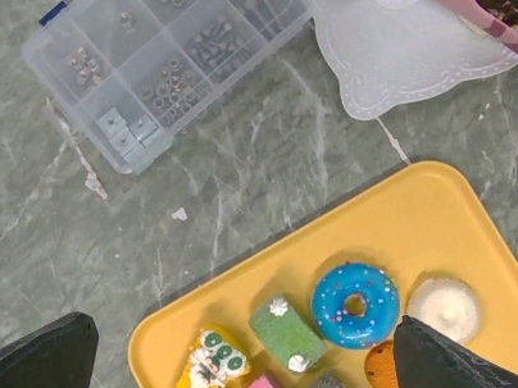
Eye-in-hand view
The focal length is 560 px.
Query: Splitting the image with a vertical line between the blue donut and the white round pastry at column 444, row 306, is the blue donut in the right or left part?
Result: Left
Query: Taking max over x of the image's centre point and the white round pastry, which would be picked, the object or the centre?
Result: The object
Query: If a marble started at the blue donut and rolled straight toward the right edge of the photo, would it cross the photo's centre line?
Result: No
